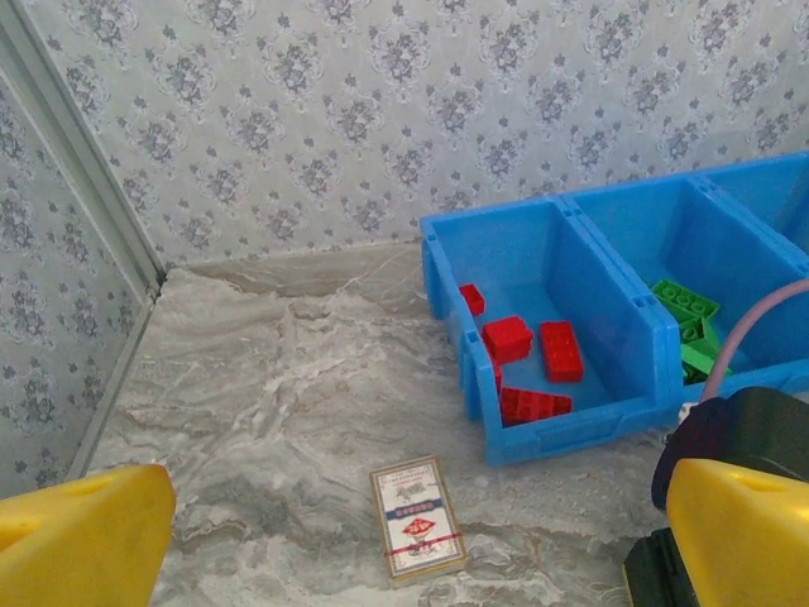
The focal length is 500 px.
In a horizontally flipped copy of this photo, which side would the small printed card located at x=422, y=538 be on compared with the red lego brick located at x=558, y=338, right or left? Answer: Right
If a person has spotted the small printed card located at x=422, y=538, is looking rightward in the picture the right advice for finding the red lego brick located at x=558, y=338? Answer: Yes
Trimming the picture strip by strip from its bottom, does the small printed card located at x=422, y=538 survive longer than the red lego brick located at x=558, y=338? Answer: No
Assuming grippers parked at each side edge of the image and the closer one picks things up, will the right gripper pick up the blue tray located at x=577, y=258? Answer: Yes
